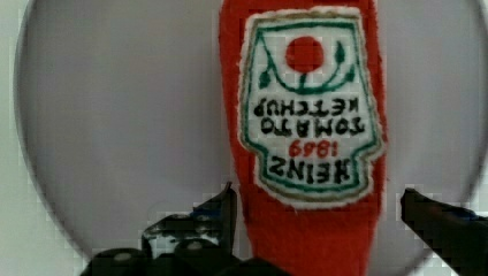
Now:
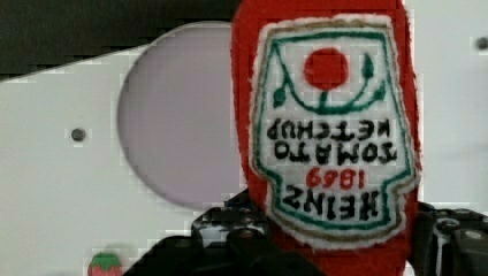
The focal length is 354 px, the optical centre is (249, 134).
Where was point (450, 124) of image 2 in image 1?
out of view
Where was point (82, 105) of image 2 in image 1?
out of view
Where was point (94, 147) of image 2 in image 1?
out of view
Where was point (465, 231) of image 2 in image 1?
on the gripper
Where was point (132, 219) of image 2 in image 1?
out of view
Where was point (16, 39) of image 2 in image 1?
out of view
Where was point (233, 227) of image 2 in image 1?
on the gripper
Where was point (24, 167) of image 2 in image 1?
out of view
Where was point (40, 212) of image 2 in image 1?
out of view
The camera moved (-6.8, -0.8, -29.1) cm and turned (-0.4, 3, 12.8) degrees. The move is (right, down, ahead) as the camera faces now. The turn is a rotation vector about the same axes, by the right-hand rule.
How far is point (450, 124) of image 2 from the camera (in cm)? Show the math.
Match in image 1: out of view, so can't triangulate
Depth by eye ≈ 45.9 cm
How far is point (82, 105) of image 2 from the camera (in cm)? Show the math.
Match in image 1: out of view, so can't triangulate
Depth by eye ≈ 46.0 cm
